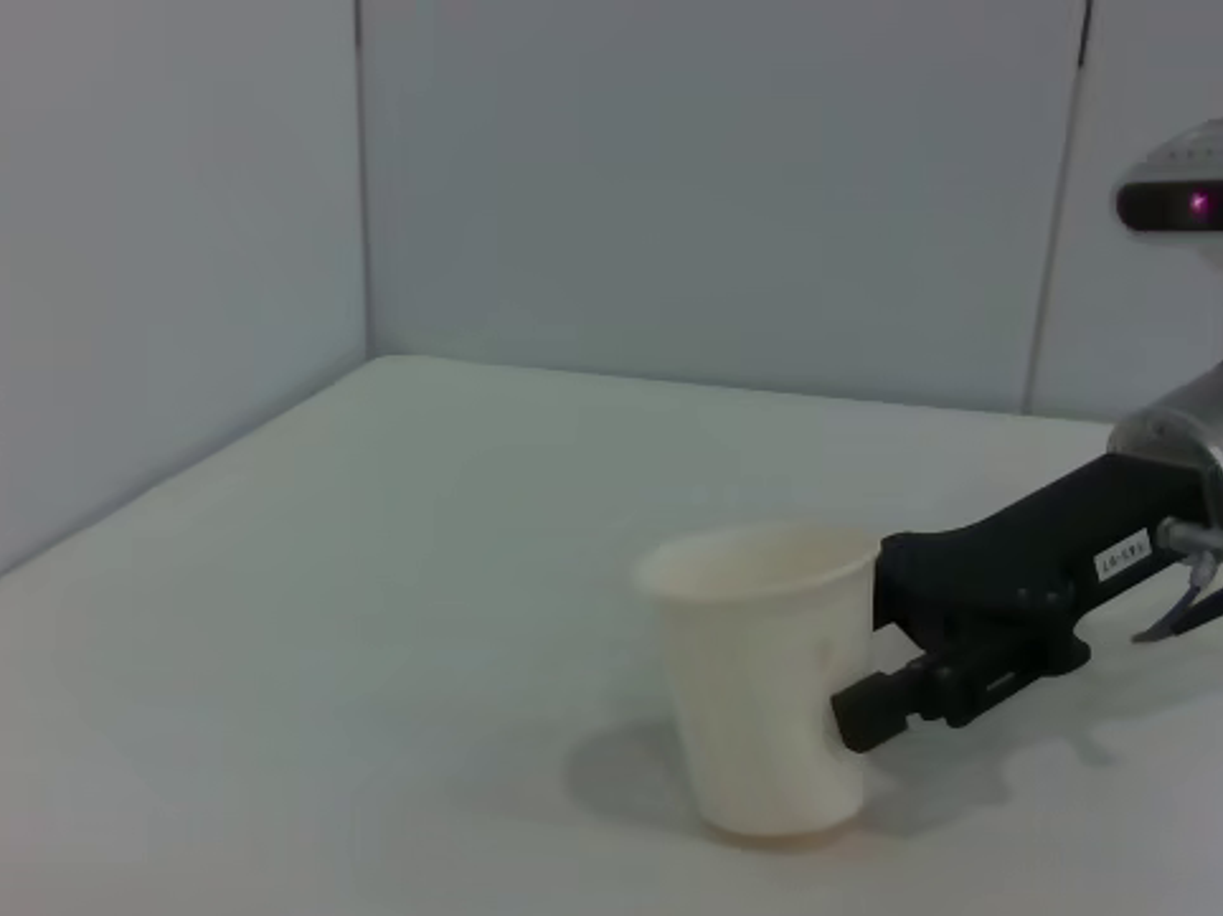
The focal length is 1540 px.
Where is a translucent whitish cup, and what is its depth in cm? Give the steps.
Position in the image: (765, 607)
Edge pixels: (744, 836), (758, 527)
Size in the image = √((758 - 744)² + (836 - 527)²) = 309 px
Actual size ≈ 9.6 cm
Distance from the camera = focal length · actual size / size in the image = 1540 · 9.6 / 309 = 47.8 cm
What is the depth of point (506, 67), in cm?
86.5
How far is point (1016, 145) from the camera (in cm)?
80.5
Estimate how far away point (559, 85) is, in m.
0.860
